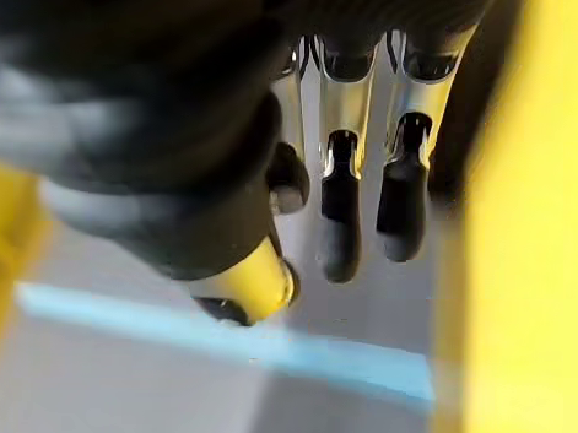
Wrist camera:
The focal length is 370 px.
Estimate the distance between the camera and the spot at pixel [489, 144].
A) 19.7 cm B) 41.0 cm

A) 19.7 cm

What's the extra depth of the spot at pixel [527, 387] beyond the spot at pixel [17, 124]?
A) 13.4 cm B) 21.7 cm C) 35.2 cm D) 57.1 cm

A) 13.4 cm

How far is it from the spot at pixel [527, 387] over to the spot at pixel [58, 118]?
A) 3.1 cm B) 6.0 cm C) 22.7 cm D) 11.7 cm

C) 22.7 cm

